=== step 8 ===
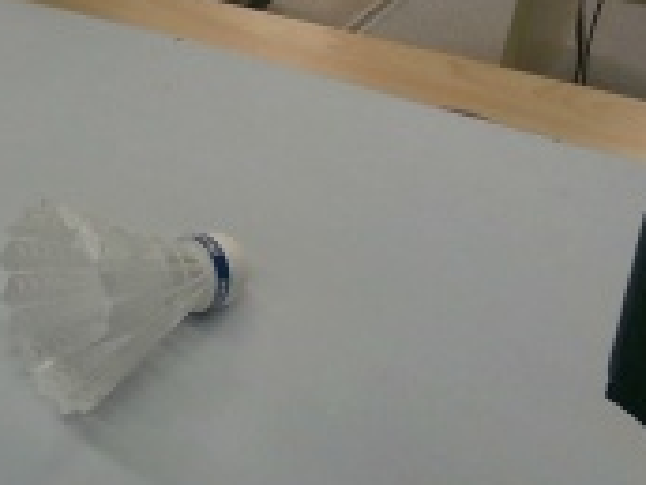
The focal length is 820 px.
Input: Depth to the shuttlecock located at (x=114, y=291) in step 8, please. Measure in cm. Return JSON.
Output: {"value_cm": 22.5}
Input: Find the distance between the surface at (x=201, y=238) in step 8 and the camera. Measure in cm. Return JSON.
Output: {"value_cm": 27.3}
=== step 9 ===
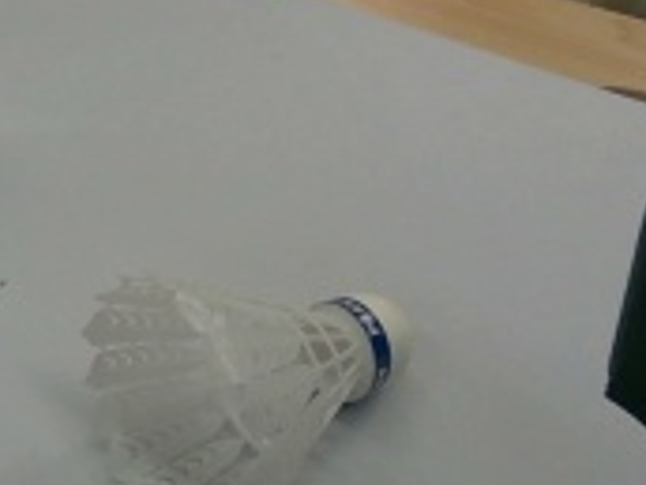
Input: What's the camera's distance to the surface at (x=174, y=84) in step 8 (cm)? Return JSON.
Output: {"value_cm": 40.4}
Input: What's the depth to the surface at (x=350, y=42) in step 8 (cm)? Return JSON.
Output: {"value_cm": 50.3}
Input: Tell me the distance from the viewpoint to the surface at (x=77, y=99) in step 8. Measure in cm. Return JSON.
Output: {"value_cm": 38.5}
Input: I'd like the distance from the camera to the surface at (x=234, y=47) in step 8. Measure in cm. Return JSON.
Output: {"value_cm": 48.6}
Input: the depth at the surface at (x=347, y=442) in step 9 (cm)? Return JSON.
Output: {"value_cm": 21.2}
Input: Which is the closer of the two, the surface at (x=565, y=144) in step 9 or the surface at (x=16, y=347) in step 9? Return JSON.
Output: {"value": "surface at (x=16, y=347) in step 9"}
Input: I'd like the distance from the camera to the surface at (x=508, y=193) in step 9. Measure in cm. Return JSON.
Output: {"value_cm": 28.6}
